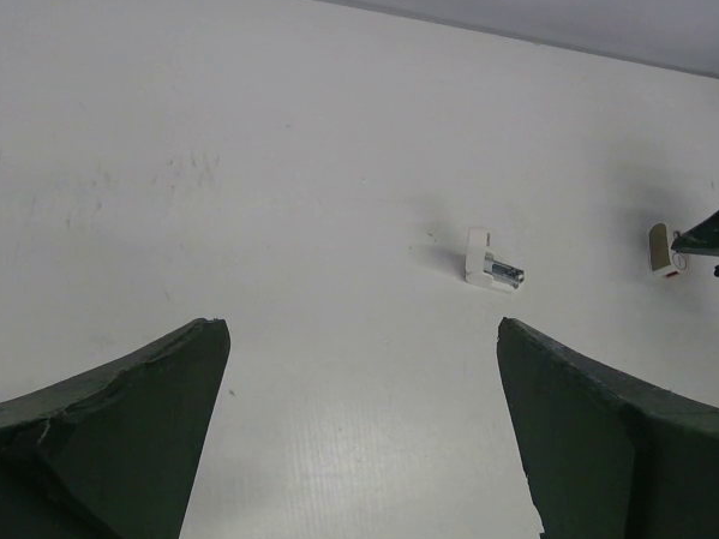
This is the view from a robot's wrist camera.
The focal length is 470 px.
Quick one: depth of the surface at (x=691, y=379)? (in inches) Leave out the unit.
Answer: 19.9
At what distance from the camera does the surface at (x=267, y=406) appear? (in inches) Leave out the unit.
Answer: 14.3
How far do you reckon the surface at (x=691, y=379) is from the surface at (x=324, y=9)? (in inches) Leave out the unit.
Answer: 22.7
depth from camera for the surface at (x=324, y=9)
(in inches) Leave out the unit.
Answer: 20.9
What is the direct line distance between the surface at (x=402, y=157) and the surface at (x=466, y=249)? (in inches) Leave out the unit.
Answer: 4.5
